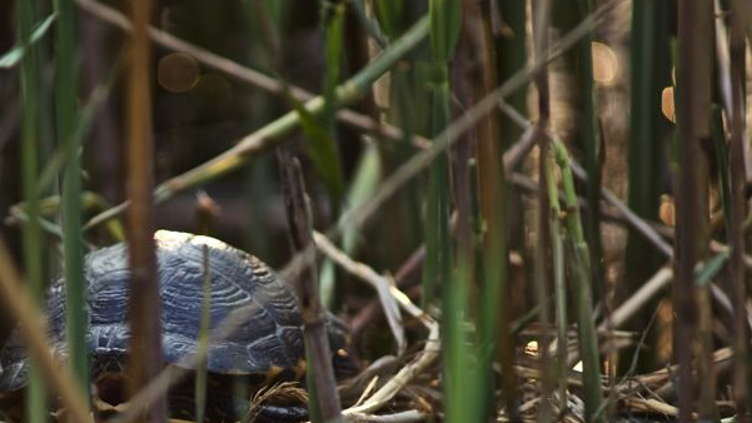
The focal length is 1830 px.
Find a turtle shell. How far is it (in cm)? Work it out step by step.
Position in the image: (180, 283)
Edge pixels: (13, 333), (295, 303)
Size in pixels = √((295 - 13)² + (333 - 303)²) = 284 px
Actual size ≈ 17.0 cm
Depth = focal length · actual size / size in pixels = 1830 · 17.0 / 284 = 109.5 cm
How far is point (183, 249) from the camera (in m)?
1.128
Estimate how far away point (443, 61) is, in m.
0.740
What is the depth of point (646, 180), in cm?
115.2
